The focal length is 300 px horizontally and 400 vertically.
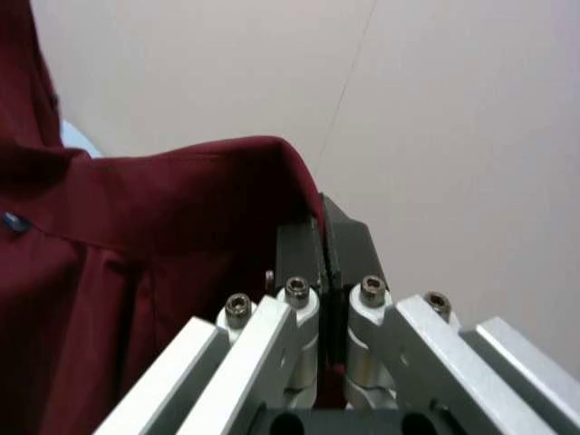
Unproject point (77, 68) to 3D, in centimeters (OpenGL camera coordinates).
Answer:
(-100.3, 53.6, -140.9)

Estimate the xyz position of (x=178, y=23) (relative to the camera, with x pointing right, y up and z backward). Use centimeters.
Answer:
(-39.5, 53.6, -108.2)

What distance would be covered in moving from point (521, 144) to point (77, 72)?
174.5cm

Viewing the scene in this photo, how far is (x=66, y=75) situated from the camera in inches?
57.23

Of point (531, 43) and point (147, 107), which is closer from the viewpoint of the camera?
point (531, 43)

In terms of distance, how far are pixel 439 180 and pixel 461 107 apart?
0.130 metres

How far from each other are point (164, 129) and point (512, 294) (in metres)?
1.140

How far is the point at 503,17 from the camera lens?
0.624 metres

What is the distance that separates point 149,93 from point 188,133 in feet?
0.835

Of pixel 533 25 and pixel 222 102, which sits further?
pixel 222 102

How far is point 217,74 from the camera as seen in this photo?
39.38 inches

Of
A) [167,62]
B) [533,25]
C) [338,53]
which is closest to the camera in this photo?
[533,25]

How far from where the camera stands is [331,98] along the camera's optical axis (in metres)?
0.810

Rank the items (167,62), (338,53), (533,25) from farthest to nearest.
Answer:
1. (167,62)
2. (338,53)
3. (533,25)

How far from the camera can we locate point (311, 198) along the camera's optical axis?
0.398 ft

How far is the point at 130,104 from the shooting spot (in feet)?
4.023

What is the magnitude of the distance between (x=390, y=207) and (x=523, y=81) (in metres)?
0.331

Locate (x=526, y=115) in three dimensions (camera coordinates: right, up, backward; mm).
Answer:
(501, 159, -608)

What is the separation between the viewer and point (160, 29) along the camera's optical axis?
44.53 inches

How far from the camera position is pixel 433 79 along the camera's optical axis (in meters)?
0.690

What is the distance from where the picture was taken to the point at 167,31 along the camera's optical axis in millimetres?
1115

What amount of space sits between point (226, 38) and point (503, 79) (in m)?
0.788

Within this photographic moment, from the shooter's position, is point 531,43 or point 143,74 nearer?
point 531,43
